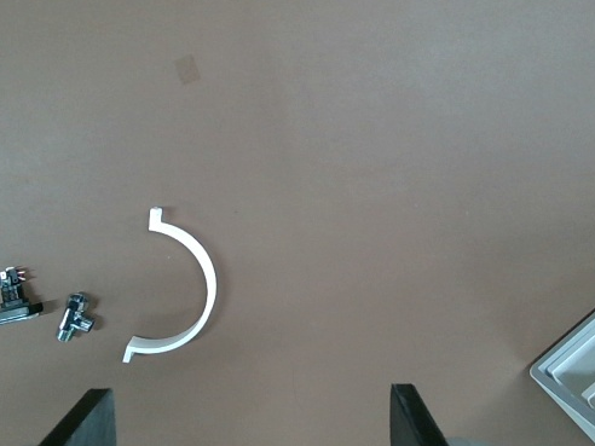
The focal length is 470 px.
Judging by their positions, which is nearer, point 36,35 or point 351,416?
point 36,35

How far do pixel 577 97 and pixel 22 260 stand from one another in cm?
70.2

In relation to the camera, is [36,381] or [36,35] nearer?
[36,35]

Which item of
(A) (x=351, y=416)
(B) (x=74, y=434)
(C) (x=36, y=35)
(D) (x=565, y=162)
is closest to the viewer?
(B) (x=74, y=434)

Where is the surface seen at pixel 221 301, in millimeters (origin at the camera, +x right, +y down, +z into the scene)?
(-95, 98, 585)

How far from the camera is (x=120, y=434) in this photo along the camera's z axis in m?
0.607

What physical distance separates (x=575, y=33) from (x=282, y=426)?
0.599 m

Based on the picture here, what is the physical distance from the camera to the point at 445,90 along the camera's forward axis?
55.5 centimetres

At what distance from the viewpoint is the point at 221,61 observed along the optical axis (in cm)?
54.3

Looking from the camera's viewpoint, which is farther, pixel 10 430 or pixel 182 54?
pixel 10 430

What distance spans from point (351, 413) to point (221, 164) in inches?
14.19

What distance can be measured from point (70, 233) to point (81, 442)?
0.496 meters

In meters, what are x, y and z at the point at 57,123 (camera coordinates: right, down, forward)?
(-0.287, -0.118, 0.547)

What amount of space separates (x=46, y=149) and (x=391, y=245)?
0.434m

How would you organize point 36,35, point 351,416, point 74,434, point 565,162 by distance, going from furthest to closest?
point 351,416 → point 565,162 → point 36,35 → point 74,434

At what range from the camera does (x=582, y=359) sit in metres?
0.582

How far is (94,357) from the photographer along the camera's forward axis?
59.1 cm

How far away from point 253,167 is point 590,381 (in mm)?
471

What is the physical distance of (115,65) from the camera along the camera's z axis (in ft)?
1.771

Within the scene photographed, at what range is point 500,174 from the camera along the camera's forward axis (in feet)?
1.875

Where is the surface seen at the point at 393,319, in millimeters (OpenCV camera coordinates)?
(121, 122, 595)

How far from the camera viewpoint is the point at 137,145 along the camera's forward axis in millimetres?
554

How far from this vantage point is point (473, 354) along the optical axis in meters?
0.605
